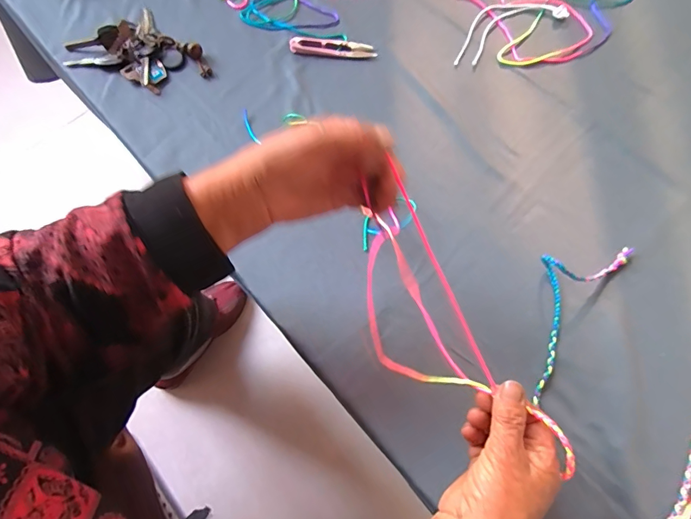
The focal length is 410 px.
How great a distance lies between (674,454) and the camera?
36.0 cm

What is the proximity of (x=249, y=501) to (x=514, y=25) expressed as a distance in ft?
2.872

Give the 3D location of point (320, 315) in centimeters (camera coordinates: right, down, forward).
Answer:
(-2.4, 5.4, 39.6)

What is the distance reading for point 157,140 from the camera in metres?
0.468

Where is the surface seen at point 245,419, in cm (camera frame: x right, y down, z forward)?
(-19.4, 31.0, 79.1)

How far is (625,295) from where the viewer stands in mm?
404

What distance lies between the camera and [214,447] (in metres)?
0.770

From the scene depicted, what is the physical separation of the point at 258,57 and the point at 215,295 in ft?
1.507

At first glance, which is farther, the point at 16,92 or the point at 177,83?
the point at 16,92

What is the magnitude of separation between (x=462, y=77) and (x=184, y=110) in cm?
33.0

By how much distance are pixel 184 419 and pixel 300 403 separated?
218 mm

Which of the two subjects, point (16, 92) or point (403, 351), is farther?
point (16, 92)

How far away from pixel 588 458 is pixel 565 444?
0.297 feet

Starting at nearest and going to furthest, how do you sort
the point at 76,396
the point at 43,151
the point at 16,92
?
1. the point at 76,396
2. the point at 16,92
3. the point at 43,151

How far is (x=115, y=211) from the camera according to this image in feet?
0.911

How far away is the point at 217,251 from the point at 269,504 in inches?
25.31

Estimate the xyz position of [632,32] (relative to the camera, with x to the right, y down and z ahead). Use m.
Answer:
(0.363, -0.286, 0.516)

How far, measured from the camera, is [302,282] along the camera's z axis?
406 mm

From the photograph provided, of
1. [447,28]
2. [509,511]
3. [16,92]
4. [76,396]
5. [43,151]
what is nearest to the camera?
[509,511]

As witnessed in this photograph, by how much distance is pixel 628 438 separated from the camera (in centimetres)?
36.1

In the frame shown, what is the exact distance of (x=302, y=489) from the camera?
30.32 inches

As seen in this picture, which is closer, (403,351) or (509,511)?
(509,511)

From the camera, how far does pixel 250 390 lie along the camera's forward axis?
2.625 feet
